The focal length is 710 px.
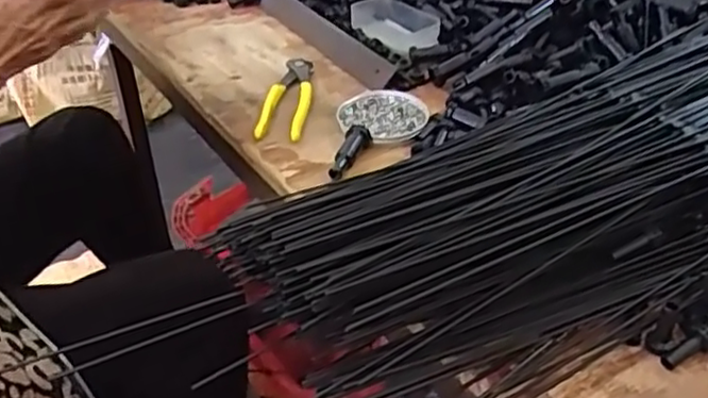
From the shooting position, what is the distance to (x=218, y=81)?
2.664 ft

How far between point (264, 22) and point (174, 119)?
123.9 centimetres

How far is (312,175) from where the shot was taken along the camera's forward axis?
2.138 feet

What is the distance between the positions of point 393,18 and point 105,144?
0.467m

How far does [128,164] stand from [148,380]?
0.435 meters

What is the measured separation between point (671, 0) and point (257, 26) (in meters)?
0.499

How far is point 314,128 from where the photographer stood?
28.40 inches

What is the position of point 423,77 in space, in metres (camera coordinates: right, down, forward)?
(0.077, -0.134, 0.786)

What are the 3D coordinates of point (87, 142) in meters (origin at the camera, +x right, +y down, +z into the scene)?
(-0.386, -0.082, 1.032)

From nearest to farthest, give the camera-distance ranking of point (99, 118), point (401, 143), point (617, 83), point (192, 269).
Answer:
point (617, 83) → point (401, 143) → point (192, 269) → point (99, 118)

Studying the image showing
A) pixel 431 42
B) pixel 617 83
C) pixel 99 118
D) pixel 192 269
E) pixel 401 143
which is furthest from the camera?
pixel 99 118

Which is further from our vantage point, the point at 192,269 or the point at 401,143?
the point at 192,269

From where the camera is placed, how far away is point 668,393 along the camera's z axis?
1.445ft

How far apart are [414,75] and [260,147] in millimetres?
206

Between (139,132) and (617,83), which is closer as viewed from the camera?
(617,83)

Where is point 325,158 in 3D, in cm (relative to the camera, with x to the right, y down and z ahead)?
(-2.6, -3.8, 66.5)

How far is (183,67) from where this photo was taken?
0.828 m

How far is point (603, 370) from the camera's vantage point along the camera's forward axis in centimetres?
45.7

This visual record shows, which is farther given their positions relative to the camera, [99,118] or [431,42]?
[99,118]

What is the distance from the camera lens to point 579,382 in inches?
17.66

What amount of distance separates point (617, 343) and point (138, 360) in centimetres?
48.8

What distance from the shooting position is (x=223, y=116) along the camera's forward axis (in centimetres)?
73.7

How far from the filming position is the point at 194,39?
0.916m
